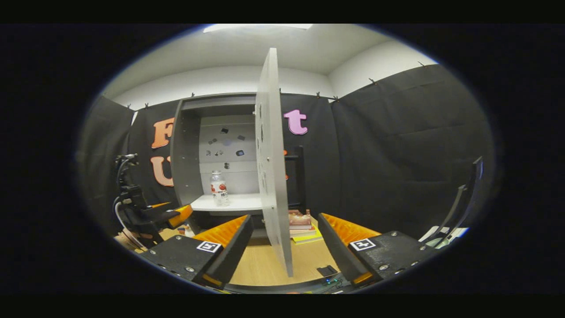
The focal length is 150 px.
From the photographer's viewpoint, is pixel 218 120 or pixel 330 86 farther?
pixel 330 86

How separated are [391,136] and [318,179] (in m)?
0.692

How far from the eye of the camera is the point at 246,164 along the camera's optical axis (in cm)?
84.9

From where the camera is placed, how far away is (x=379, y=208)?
85.8cm

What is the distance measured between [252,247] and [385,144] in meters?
1.105

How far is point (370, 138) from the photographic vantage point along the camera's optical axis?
900 millimetres

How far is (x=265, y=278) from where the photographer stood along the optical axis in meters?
0.437

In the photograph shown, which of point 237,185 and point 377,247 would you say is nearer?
point 377,247

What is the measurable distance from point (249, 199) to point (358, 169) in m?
0.861

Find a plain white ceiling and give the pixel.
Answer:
(247, 48)

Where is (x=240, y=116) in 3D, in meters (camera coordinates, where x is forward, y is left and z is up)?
(0.816, 0.237, 0.393)

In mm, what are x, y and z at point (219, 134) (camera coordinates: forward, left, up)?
(801, 358, 267)

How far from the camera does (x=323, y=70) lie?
5.426ft

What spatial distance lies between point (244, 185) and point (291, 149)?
494 millimetres

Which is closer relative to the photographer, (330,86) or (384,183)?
(384,183)

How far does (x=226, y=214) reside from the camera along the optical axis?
90.0cm

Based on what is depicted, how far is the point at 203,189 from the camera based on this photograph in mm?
816

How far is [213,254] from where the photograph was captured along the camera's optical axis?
0.066 metres
